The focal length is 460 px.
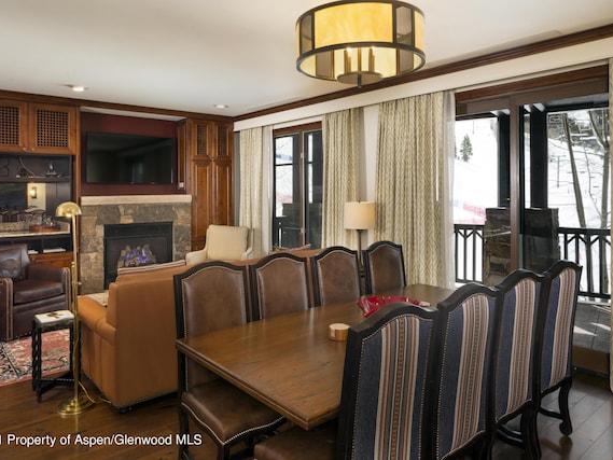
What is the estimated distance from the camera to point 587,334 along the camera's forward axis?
12.6 ft

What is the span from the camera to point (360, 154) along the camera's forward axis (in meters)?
5.36

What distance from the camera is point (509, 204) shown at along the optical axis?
4.35 metres

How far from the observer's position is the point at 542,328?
2391 mm

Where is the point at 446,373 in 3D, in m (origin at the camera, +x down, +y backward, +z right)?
(0.56, -1.79, 0.54)

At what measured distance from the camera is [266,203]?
6.93m

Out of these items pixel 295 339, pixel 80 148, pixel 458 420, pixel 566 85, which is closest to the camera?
pixel 458 420

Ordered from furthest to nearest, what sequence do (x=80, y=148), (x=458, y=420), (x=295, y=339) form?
(x=80, y=148), (x=295, y=339), (x=458, y=420)

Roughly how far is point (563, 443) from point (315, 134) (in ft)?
15.0

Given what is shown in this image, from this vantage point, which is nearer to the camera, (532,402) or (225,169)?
(532,402)

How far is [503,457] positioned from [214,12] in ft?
10.7

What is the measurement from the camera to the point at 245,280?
8.70 feet

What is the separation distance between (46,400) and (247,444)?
64.5 inches

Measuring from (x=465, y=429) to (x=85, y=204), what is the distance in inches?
227

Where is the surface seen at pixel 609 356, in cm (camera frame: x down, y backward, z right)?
(97, -355, 234)

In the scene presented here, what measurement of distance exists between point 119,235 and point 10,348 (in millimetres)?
2584

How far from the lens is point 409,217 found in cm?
470

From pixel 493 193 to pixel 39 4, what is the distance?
4.04m

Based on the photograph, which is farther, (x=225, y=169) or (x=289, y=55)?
(x=225, y=169)

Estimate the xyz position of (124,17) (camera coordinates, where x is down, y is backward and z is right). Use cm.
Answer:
(-147, -320, -126)

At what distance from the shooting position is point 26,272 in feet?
17.0

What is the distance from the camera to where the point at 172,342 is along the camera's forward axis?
10.3ft
